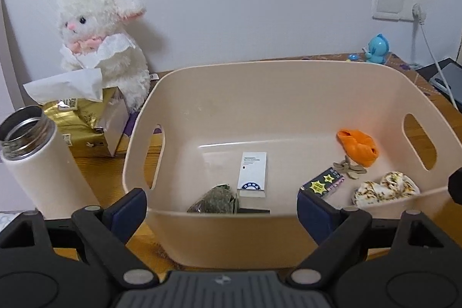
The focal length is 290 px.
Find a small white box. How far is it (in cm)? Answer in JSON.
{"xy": [251, 183], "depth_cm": 30.8}
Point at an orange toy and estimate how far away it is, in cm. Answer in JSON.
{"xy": [359, 145], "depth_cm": 32.9}
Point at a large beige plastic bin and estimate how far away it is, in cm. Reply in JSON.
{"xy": [287, 109], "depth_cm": 35.0}
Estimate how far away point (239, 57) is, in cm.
57.3
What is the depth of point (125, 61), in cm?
41.4
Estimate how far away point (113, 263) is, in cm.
6.4
